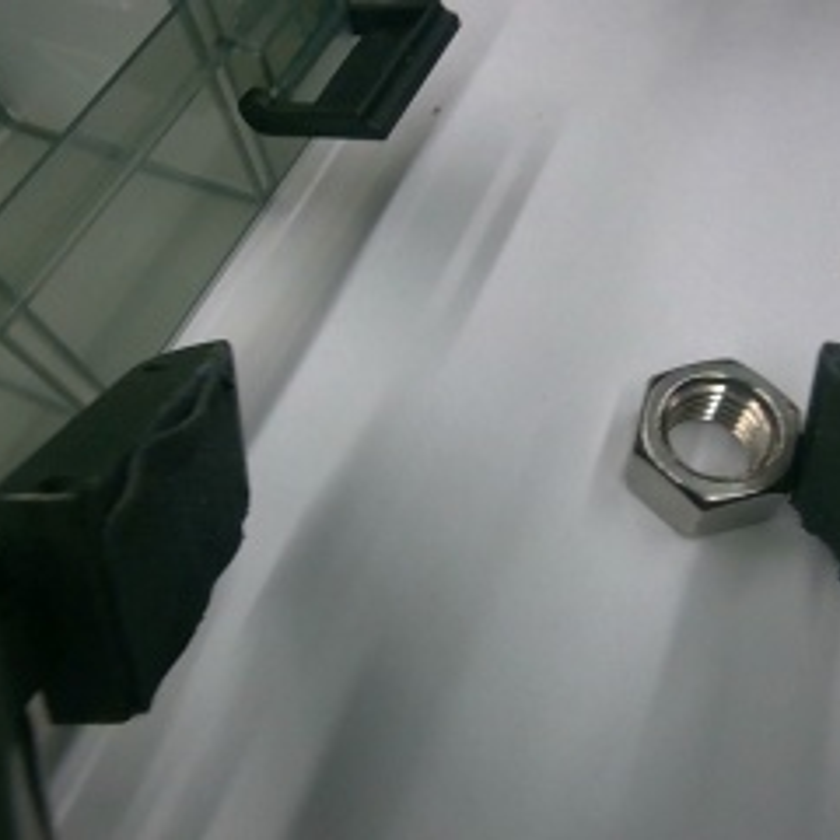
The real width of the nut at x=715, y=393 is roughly 0.019 metres.
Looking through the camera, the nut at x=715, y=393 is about 0.105 metres away.
